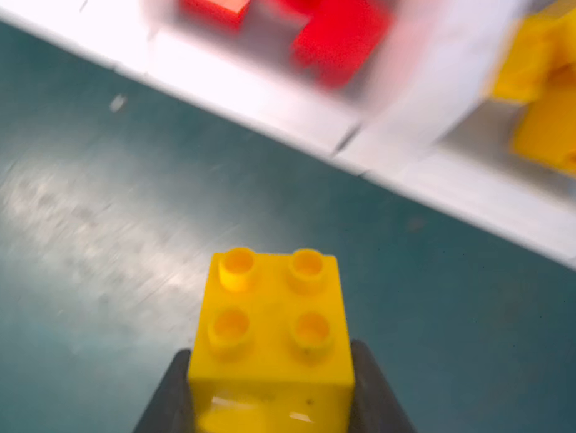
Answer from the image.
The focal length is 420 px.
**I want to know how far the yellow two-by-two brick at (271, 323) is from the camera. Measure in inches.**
3.7

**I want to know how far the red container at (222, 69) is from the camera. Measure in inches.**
6.7

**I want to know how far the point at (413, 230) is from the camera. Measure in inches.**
9.4

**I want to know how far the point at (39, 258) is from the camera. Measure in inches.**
9.1

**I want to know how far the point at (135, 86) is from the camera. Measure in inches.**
8.2

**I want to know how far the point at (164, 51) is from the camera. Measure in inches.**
6.5

